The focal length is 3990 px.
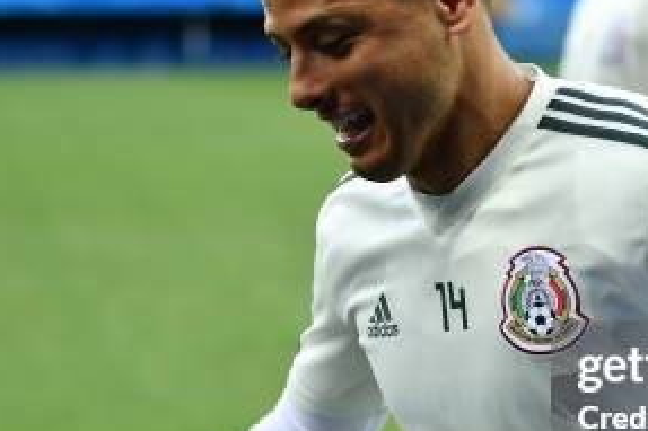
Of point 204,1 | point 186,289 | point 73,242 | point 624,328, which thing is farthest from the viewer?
point 204,1

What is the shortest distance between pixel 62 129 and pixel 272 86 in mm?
18275

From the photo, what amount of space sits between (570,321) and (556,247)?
0.33ft

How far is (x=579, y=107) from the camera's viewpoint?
5213mm

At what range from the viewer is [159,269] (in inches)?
978

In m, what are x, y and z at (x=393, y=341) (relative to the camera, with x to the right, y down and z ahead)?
(0.10, 0.17, 5.45)

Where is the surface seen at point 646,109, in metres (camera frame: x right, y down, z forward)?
(0.41, -0.14, 5.12)

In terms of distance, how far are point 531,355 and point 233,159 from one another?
111ft

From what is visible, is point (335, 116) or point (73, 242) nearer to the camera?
point (335, 116)

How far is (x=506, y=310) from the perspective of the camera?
5132 millimetres

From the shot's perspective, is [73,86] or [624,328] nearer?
[624,328]

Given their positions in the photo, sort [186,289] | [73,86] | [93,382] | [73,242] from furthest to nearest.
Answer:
1. [73,86]
2. [73,242]
3. [186,289]
4. [93,382]

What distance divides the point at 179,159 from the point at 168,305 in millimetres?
16988

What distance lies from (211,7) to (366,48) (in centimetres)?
7429

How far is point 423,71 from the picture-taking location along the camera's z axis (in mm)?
5031

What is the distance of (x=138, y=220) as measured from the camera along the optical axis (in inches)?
1180

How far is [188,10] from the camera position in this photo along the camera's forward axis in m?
78.8

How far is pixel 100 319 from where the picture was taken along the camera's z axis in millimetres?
21364

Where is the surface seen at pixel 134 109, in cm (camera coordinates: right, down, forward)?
(-252, -141, 5312)

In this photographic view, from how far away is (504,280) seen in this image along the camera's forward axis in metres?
5.14

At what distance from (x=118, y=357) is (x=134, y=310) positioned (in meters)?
2.65

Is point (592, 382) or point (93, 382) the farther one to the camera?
point (93, 382)

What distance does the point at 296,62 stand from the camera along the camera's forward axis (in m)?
5.02
